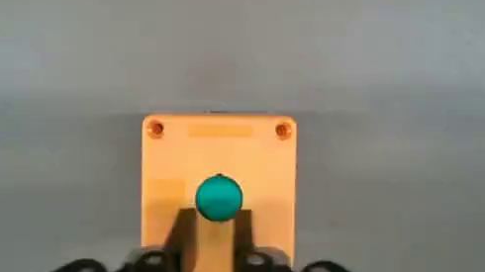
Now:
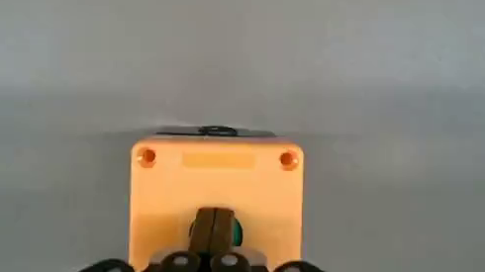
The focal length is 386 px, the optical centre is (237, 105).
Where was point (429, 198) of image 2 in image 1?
[414, 176]
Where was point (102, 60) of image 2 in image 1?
[110, 51]
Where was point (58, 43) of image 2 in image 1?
[70, 36]
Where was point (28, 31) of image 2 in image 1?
[42, 25]
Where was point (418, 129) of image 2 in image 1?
[403, 111]
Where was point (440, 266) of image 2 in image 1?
[426, 239]
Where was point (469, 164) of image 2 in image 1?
[452, 144]
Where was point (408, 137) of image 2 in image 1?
[394, 119]
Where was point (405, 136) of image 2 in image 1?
[391, 118]
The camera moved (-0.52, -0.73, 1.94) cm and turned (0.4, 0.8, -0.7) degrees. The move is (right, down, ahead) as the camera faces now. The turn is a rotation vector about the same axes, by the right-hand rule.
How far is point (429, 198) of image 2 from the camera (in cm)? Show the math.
In image 1: (414, 176)
Lens distortion: small
Corrected for the turn = (414, 176) rotated by (-0.4, -0.8, 0.7) degrees = (407, 180)
Disparity in x = 407 - 429 = -22 px
Pixels from centre = 407 - 237 = 170 px
Depth = (focal length · move right - pixels from centre · move ahead) / disparity = (386 · (-0.52) - 170 · 1.94) / (-22) = (-200.72 - 329.8) / (-22) = -530.52 / (-22) = 24.1 cm
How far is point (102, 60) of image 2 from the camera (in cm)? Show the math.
In image 1: (110, 51)
Lens distortion: small
Corrected for the turn = (110, 51) rotated by (-0.4, -0.8, 0.7) degrees = (105, 52)
Disparity in y = 52 - 60 = -8 px, too small to triangulate
Depth ≈ 22.3 cm
